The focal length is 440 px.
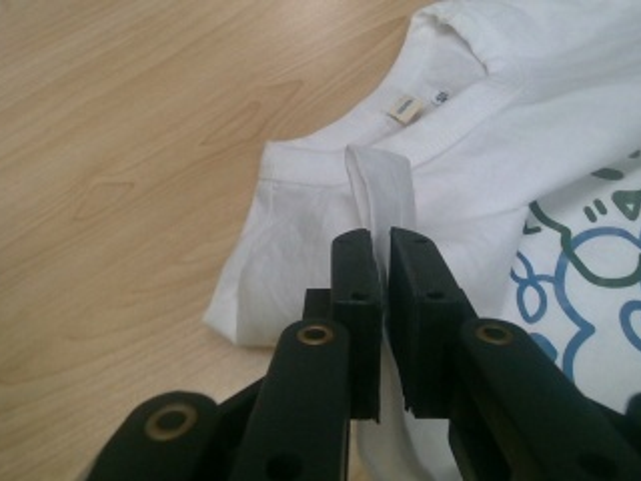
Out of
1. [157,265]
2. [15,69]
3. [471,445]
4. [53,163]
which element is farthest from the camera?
[15,69]

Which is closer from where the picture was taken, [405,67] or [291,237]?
[291,237]

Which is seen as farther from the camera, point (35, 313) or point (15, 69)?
point (15, 69)

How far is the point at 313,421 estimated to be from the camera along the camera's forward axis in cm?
5.4

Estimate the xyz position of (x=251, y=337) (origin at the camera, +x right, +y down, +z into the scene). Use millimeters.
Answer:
(-27, 38, 172)

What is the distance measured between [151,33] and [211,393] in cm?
20.7

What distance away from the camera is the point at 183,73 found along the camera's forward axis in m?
0.24

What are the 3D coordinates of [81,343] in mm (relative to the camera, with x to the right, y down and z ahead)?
(-99, 43, 182)

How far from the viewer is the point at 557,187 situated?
0.558ft

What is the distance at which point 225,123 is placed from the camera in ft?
0.73

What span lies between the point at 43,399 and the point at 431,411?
0.17m

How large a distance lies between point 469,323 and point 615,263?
0.436 ft

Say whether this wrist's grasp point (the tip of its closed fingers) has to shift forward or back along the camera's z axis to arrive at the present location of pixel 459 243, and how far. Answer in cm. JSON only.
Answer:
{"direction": "forward", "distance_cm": 5.0}

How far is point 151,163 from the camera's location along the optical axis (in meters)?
0.22

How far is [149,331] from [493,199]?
0.15 m

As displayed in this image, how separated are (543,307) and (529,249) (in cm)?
2.4

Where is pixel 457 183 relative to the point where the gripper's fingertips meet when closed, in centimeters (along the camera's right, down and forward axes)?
(4.2, -3.1, 6.0)

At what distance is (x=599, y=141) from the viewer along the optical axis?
6.59 inches

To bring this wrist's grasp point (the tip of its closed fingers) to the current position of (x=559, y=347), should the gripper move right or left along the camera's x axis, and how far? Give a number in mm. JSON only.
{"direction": "right", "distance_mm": 77}

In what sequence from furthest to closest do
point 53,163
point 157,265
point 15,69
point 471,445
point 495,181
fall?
point 15,69 > point 53,163 > point 157,265 > point 495,181 > point 471,445

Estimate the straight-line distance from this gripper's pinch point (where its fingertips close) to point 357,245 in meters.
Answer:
0.02

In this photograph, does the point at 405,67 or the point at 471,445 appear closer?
the point at 471,445

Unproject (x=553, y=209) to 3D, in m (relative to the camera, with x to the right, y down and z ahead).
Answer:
(0.098, -0.013, 0.179)

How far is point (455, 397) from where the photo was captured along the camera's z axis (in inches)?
2.89

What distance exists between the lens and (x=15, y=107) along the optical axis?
24.0cm

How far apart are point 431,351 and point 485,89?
15.8cm

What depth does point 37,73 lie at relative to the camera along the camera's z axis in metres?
0.25
